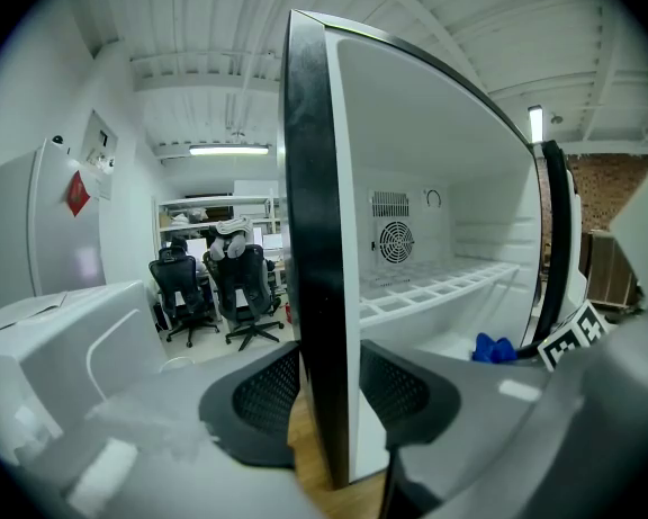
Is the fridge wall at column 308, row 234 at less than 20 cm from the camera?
yes
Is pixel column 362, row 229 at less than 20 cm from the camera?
no
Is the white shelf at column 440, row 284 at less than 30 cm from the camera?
yes
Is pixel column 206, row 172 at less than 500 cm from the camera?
yes
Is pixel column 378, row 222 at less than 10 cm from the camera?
no
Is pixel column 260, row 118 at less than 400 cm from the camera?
yes
